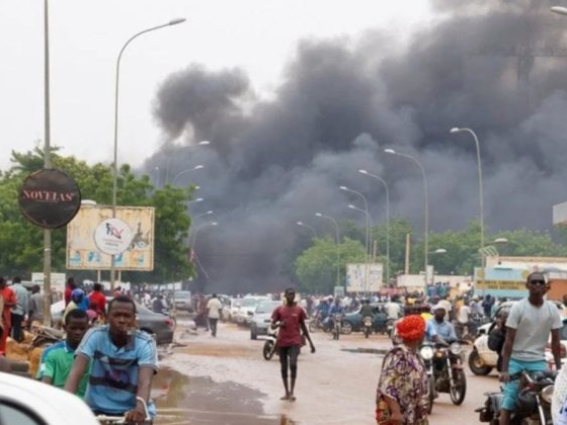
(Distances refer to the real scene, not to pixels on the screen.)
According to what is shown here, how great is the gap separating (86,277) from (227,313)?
294 inches

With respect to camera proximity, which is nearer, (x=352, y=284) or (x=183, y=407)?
(x=183, y=407)

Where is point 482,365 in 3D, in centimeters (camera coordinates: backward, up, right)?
(-2811, -284, 368)

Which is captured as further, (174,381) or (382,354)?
(382,354)

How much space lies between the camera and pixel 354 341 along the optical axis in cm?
4653

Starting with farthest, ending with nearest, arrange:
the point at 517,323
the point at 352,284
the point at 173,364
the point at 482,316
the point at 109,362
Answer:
the point at 352,284
the point at 482,316
the point at 173,364
the point at 517,323
the point at 109,362

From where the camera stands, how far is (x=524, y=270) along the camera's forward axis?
2157 inches

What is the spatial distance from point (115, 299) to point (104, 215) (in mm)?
34723

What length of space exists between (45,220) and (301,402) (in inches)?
201

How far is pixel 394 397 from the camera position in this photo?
9373mm

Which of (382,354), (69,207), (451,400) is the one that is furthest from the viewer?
(382,354)

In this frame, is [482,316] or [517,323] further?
[482,316]

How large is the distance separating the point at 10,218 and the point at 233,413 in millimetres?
47376

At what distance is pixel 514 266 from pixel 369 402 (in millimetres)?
49684

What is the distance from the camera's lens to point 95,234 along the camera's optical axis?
26.2m

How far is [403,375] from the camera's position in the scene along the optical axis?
9395 mm

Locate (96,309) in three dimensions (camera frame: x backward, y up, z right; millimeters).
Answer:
(-25837, -1637, -3162)

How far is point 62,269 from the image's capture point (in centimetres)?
5711

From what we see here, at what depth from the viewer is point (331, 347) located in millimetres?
40922

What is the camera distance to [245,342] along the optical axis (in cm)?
4271

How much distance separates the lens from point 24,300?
29446 millimetres

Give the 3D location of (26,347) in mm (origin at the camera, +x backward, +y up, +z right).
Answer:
(-22597, -2000, -3796)

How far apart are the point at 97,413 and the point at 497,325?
696cm
